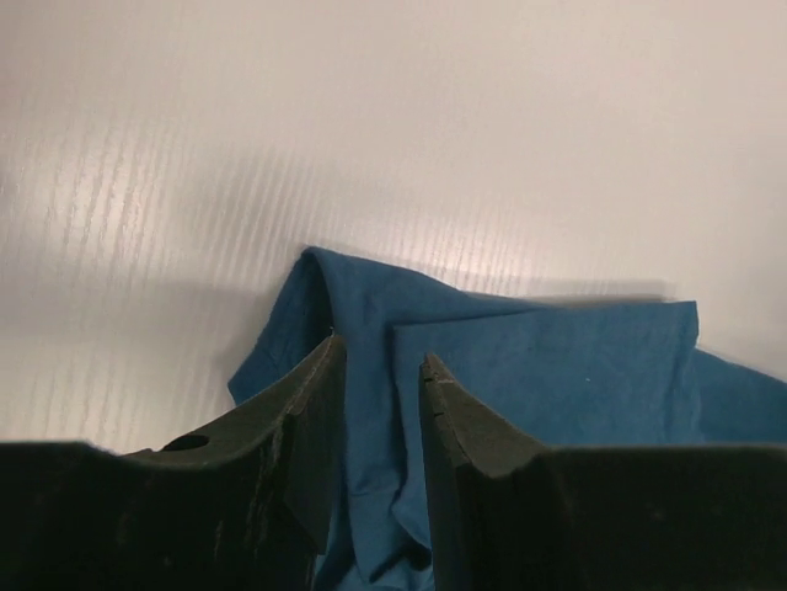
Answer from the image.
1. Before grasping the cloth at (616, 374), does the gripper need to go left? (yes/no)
no
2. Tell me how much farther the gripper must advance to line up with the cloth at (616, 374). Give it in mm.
48
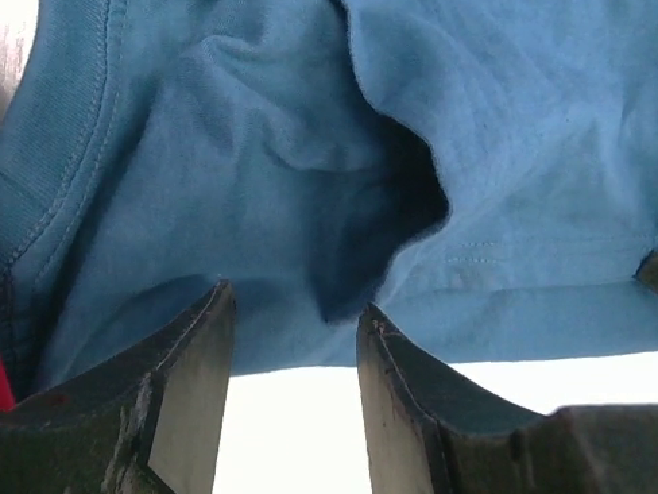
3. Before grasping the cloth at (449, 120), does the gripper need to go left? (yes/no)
no
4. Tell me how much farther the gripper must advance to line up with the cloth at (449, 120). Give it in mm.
28
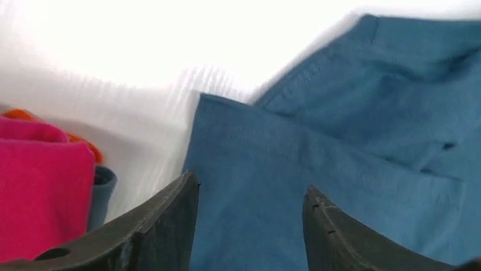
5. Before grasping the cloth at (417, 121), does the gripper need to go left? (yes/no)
no
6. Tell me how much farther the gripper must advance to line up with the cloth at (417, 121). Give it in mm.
65
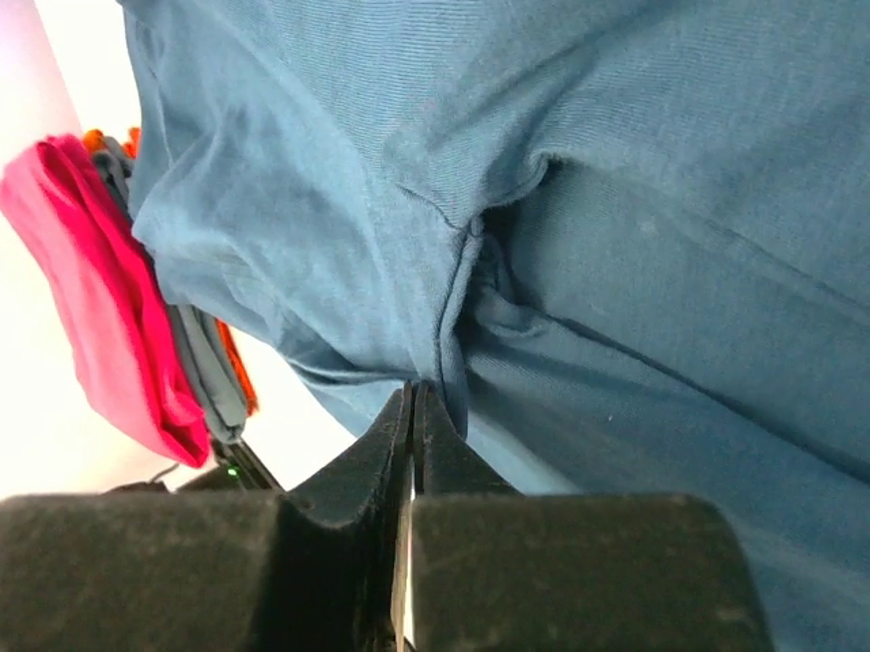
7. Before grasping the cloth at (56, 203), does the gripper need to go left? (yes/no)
yes
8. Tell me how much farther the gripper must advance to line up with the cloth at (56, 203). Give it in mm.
164
